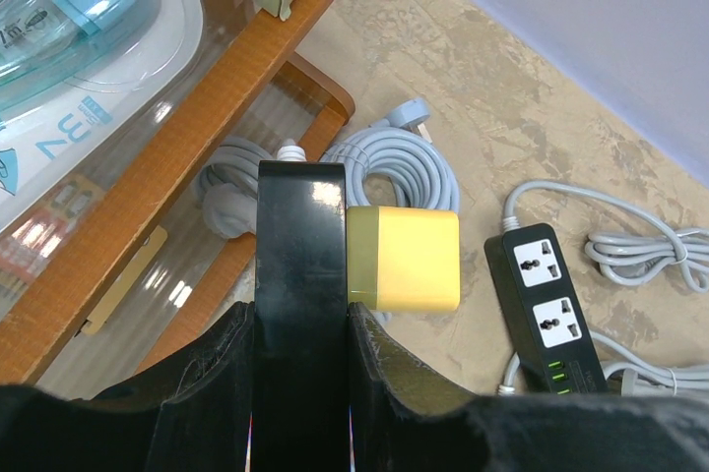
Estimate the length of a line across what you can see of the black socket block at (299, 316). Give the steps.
Physical size ≈ 2.8 cm
Endpoints: (256, 316), (347, 316)
Size in the image = 347 − 256 = 91 px
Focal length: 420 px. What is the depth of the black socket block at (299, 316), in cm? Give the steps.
Distance = focal length × physical size / size in the image = 420 × 2.8 / 91 = 12.9 cm
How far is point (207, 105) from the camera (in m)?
0.165
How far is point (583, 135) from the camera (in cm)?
42.3
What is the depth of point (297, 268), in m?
0.134
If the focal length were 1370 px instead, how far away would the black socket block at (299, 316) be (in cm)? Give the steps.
Distance = focal length × physical size / size in the image = 1370 × 2.8 / 91 = 42.2 cm
